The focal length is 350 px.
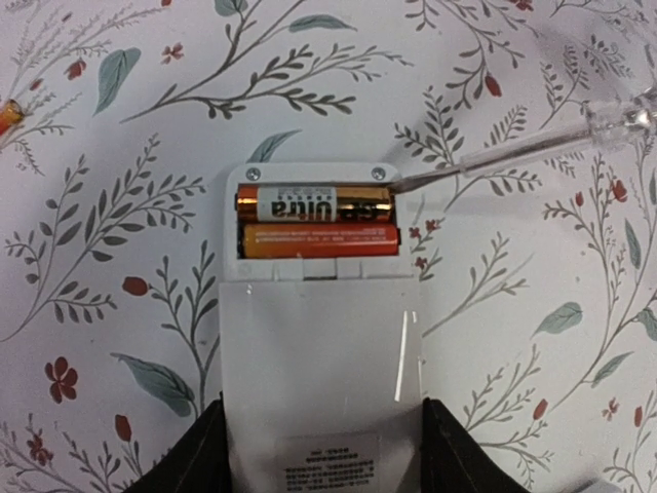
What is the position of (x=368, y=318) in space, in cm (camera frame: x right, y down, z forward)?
(1.1, 2.0, 8.9)

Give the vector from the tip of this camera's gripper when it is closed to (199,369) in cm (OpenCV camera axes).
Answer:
(-4.0, -1.2, 0.6)

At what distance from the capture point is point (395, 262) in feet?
0.311

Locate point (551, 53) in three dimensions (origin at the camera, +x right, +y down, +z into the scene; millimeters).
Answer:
(116, -96, 136)

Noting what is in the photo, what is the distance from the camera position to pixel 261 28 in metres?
0.124

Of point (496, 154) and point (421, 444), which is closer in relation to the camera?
point (421, 444)

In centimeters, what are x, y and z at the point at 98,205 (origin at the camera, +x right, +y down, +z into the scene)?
(-8.1, -1.3, 10.6)

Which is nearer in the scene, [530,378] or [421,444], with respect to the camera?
[421,444]

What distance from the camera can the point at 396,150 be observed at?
0.386 feet

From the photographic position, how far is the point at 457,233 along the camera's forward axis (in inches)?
4.47

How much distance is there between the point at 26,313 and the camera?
9.6 cm

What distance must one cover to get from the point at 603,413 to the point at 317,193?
0.148 metres

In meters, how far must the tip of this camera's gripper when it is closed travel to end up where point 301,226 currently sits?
0.056

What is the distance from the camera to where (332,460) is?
0.081 m

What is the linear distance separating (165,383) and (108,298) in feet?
0.112

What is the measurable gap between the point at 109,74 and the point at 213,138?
6.2cm

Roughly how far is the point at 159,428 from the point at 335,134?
11.6 centimetres

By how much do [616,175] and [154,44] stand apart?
21.8 cm

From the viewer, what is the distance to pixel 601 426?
10.3 cm

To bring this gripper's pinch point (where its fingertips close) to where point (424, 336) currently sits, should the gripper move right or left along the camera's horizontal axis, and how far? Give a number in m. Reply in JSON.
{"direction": "right", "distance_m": 0.031}

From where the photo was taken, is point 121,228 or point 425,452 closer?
point 425,452

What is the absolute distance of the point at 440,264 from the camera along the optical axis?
111mm

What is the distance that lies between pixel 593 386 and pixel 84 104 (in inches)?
9.43

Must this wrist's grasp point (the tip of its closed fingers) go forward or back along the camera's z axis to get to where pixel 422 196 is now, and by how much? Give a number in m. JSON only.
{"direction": "forward", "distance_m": 0.021}

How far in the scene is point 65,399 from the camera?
92 millimetres
